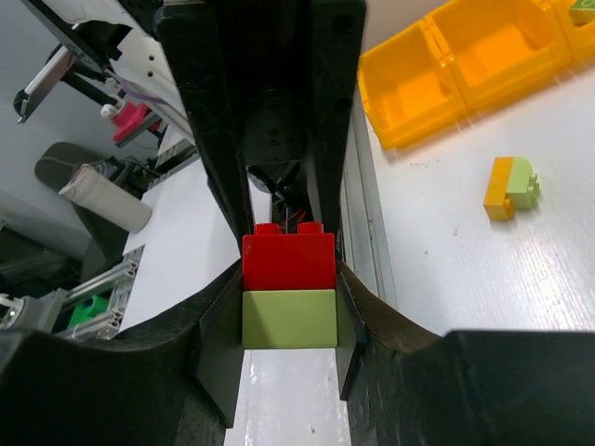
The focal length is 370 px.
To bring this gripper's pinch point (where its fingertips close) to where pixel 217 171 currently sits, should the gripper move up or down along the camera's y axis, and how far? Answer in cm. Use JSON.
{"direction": "up", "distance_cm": 4.0}

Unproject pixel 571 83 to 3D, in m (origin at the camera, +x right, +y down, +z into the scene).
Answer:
(0.321, -0.166, 0.435)

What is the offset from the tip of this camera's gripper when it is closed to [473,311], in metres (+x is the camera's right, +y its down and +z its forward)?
(0.174, 0.072, 0.213)

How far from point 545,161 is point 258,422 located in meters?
0.447

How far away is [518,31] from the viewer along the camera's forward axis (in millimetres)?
524

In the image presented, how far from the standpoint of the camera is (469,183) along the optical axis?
1.458 ft

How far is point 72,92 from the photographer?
90.98 inches

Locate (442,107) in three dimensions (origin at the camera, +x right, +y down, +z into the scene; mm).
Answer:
(182, -150, 482)

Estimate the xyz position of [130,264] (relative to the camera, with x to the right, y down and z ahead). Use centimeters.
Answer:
(-39.1, 9.8, 81.2)

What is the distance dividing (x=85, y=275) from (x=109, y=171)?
35.99 inches

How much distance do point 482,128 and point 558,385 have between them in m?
0.510

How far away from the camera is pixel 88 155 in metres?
2.600

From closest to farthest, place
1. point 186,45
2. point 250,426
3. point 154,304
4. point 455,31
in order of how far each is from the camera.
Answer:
point 186,45, point 250,426, point 455,31, point 154,304

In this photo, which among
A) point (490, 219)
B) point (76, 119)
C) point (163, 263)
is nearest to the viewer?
point (490, 219)

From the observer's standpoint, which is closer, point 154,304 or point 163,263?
point 154,304

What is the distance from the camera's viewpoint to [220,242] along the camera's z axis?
2.239 ft

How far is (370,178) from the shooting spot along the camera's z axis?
553 mm

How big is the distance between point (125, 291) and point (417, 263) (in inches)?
25.50

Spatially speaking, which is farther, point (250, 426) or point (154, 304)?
point (154, 304)

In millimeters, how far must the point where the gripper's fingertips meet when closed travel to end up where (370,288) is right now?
320

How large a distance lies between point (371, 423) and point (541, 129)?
0.467 metres

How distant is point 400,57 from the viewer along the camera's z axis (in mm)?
584

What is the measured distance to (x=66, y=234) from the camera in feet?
8.550

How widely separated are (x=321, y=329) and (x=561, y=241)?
33.6 cm

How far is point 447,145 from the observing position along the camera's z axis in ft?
1.625

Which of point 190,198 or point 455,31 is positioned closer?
point 455,31

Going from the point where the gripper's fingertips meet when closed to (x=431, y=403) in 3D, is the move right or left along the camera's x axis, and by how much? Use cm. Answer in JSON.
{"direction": "right", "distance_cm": 2.0}
